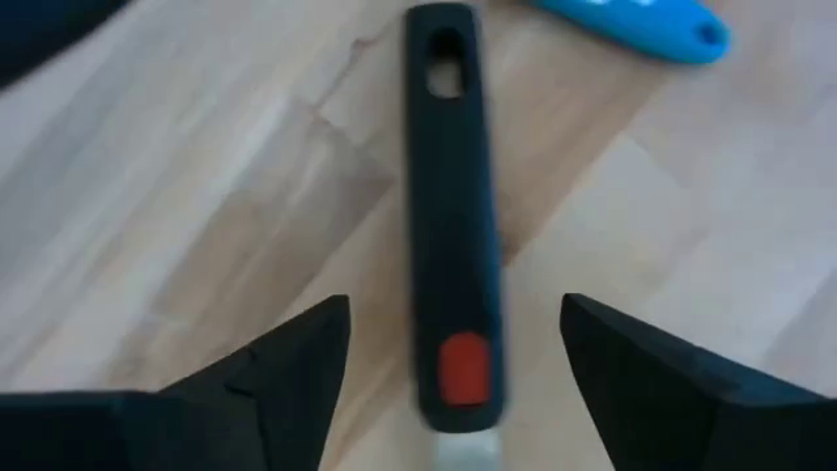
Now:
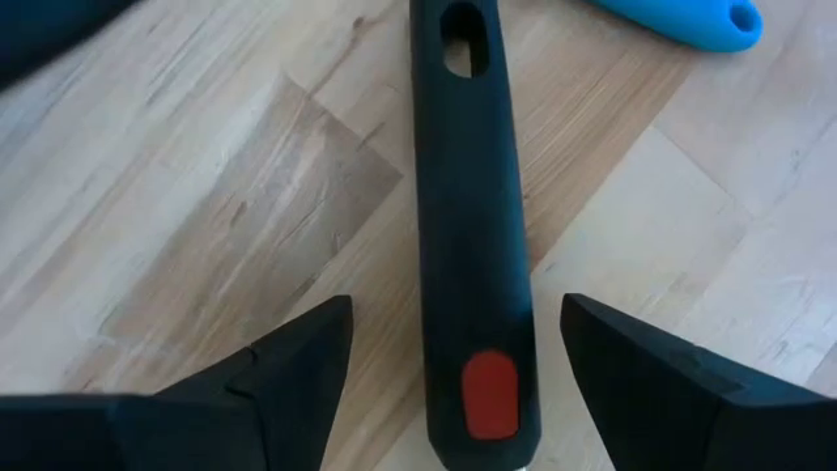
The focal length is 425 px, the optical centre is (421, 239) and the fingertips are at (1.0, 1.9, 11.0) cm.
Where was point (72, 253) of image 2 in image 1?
[119, 248]
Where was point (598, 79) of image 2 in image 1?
[577, 87]
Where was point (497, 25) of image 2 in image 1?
[479, 47]
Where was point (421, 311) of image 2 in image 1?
[410, 300]
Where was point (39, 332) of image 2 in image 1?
[98, 312]
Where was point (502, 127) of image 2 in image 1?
[480, 145]
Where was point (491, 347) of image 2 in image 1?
[467, 329]
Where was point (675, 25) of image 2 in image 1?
[645, 41]
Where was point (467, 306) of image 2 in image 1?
[447, 294]
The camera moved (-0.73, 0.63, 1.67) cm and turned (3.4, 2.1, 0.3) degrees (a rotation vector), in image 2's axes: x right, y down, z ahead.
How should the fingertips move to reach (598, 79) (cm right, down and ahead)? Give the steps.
Same point in image 1: (577, 87)
Lens distortion: small
With the camera's turn undone = (577, 87) rotated by (-3.4, -2.1, -0.3) degrees = (556, 116)
Disparity in x = 556 - 598 = -42 px
Pixels from centre = 556 - 421 = 135 px
Depth = (focal length * move right - pixels from centre * move ahead) / disparity = (425 * (-0.73) - 135 * 1.67) / (-42) = (-310.25 - 225.45) / (-42) = -535.7 / (-42) = 12.8 cm
Right of the camera = (x - centre x) * depth / focal length = (598 - 421) * 12.8 / 425 = 5.3 cm
Down from the camera = (y - centre y) * depth / focal length = (79 - 239) * 12.8 / 425 = -4.8 cm
From the fingertips = (right, down, depth) - fingertips = (5.3, -4.8, 12.8) - (1.0, 1.9, 11.0) = (4.3, -6.7, 1.8) cm
Between the fingers? no
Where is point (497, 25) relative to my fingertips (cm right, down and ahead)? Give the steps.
Same point in image 1: (479, 47)
Lens distortion: small
With the camera's turn undone = (479, 47) rotated by (-3.4, -2.1, -0.3) degrees = (461, 77)
Disparity in y = 77 - 25 = 52 px
Pixels from centre = 77 - 239 = -162 px
Depth = (focal length * move down - pixels from centre * move ahead) / disparity = (425 * 0.63 - (-162) * 1.67) / 52 = (267.75 - (-270.54)) / 52 = 538.29 / 52 = 10.4 cm
Right of the camera = (x - centre x) * depth / focal length = (497 - 421) * 10.4 / 425 = 1.9 cm
Down from the camera = (y - centre y) * depth / focal length = (25 - 239) * 10.4 / 425 = -5.2 cm
From the fingertips = (right, down, depth) - fingertips = (1.9, -5.2, 10.4) - (1.0, 1.9, 11.0) = (0.9, -7.1, -0.6) cm
Between the fingers? no
